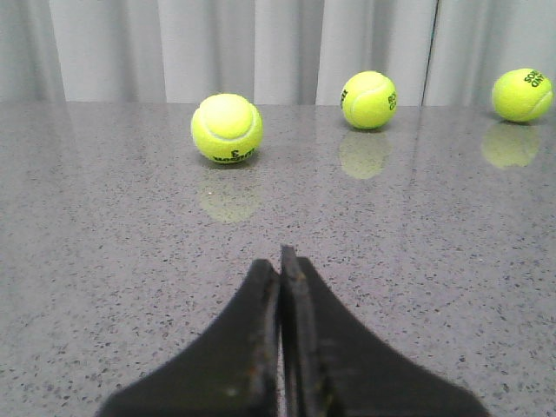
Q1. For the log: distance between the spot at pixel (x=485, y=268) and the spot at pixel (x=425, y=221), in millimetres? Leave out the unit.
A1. 62

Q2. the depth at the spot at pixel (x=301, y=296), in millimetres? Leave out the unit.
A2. 95

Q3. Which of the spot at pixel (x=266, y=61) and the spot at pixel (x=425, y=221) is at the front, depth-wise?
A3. spot at pixel (x=425, y=221)

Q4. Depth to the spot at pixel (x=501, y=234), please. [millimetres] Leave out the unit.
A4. 301

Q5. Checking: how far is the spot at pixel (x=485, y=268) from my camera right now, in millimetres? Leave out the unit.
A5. 266

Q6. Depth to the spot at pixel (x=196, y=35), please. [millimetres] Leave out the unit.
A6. 632

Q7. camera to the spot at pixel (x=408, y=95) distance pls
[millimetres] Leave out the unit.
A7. 642

